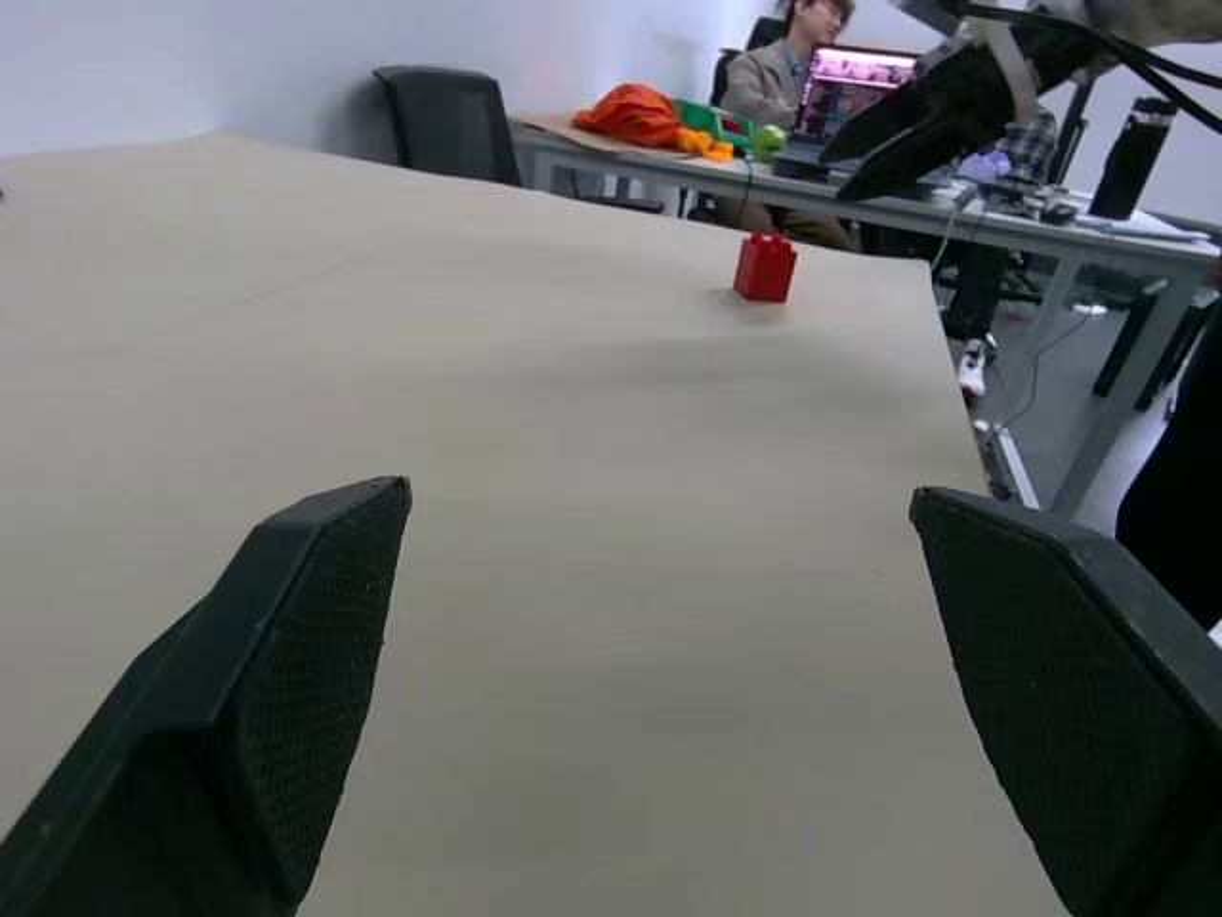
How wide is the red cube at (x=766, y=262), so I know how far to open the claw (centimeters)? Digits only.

3.9

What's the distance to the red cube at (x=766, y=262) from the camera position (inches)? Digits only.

21.5

